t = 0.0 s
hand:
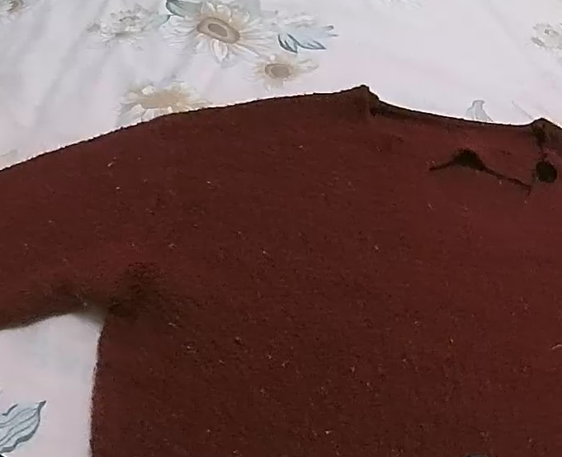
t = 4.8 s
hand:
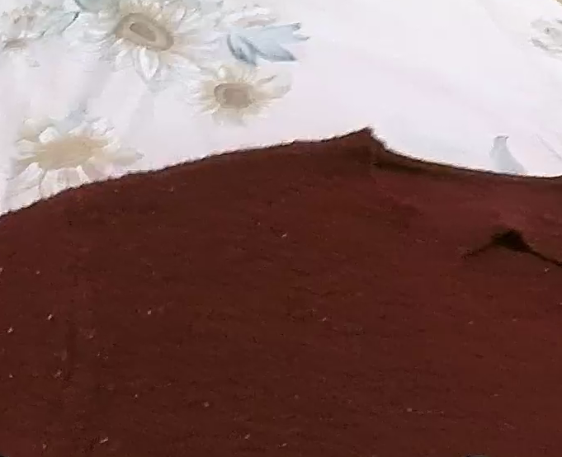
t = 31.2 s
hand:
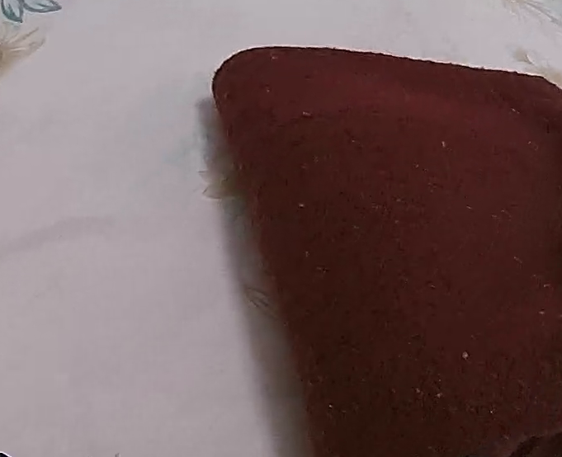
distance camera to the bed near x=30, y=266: 22 cm.
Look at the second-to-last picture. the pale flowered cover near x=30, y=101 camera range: 31 cm.
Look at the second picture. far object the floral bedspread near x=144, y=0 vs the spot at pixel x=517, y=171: The floral bedspread near x=144, y=0.
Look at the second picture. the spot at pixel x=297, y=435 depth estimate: 19 cm.
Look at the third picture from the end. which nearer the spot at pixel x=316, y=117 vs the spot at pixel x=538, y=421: The spot at pixel x=538, y=421.
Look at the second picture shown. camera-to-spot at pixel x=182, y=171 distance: 26 cm.
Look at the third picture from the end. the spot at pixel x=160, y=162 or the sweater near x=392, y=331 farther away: The spot at pixel x=160, y=162.
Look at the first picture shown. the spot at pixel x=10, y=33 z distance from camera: 56 cm.
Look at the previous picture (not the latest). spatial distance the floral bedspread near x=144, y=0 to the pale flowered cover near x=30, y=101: 17 cm.
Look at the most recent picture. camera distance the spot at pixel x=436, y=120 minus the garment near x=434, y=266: 5 cm.
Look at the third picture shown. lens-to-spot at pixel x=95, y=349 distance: 21 cm.
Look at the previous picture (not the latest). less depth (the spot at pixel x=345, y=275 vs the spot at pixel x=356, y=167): The spot at pixel x=345, y=275.
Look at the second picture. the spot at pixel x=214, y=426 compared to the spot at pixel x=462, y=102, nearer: The spot at pixel x=214, y=426.
